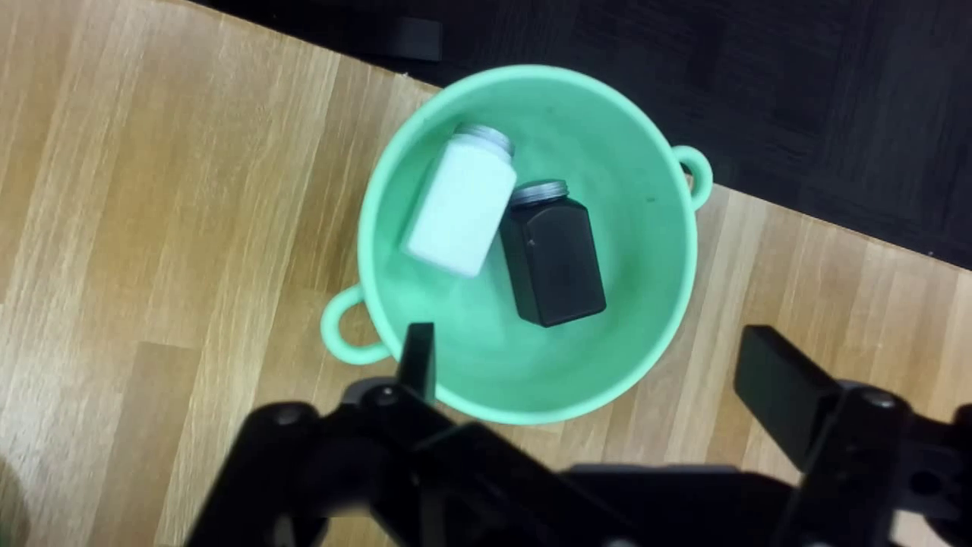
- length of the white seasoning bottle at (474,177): 2.8 in
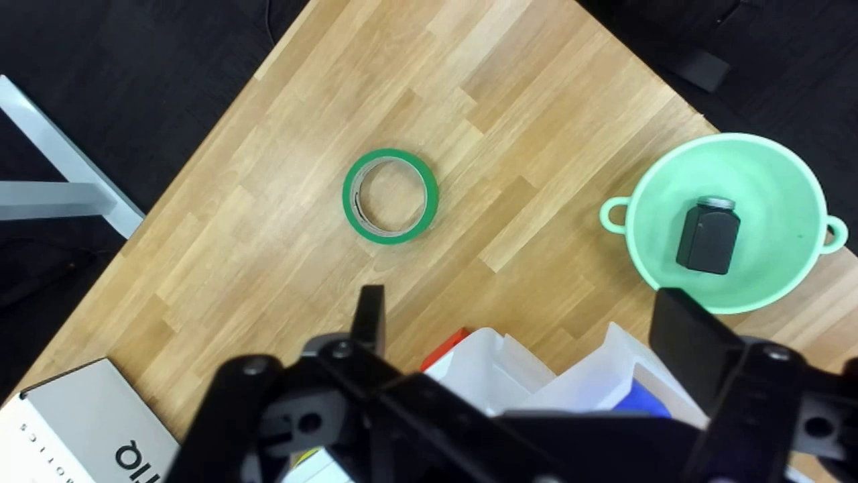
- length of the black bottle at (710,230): 2.7 in
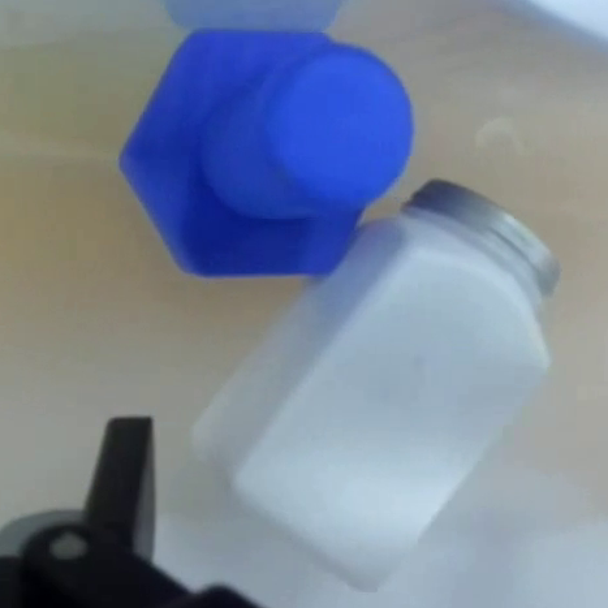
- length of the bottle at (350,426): 2.6 in
